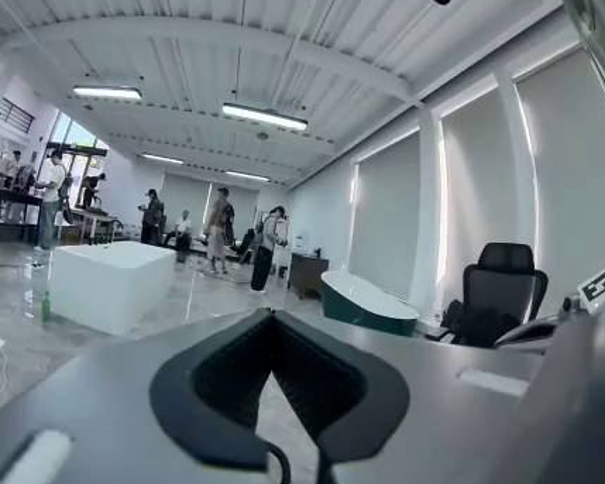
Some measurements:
(1) Check whether the distance from the camera to the surface at (437, 37) is below 0.5 m. Write 1 for yes and 0 for no.
Solution: 0
(2) Check whether the distance from the camera to the surface at (419, 170) is below 1.6 m. Write 1 for yes and 0 for no.
Solution: 0
(3) Check whether the distance from the camera to the surface at (396, 258) is below 6 m. Write 1 for yes and 0 for no.
Solution: 1
